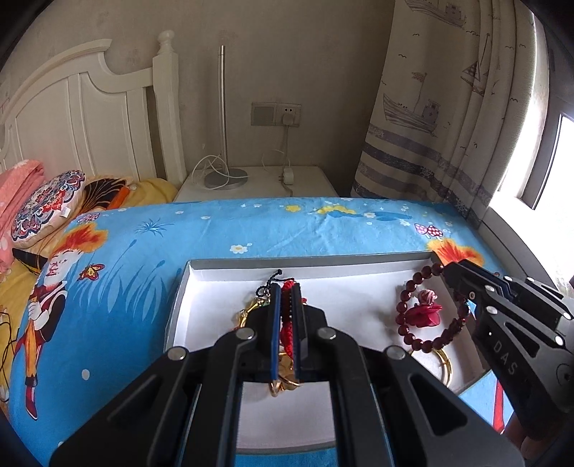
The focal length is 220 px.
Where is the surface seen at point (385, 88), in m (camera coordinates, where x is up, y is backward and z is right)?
(0.414, -0.472, 0.277)

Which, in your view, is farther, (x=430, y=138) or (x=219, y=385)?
(x=430, y=138)

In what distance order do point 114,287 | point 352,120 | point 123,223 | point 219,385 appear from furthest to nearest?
1. point 352,120
2. point 123,223
3. point 114,287
4. point 219,385

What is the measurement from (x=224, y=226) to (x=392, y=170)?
0.474 metres

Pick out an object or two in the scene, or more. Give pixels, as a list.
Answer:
- dark red bead bracelet (429, 316)

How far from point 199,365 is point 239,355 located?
0.056 ft

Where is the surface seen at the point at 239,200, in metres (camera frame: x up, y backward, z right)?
(0.058, -0.346, -0.074)

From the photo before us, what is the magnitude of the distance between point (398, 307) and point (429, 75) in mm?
576

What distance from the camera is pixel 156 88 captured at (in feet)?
1.665

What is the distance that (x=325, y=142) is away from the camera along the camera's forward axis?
0.787 meters

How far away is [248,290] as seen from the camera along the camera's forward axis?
21.7cm

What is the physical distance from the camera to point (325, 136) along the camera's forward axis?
77.3cm

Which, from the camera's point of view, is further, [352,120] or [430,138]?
[352,120]

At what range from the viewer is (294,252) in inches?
10.55

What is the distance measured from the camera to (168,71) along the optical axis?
483 mm

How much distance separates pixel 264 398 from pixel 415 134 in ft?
2.058

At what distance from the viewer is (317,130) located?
0.757 metres

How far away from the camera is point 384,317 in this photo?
199 mm
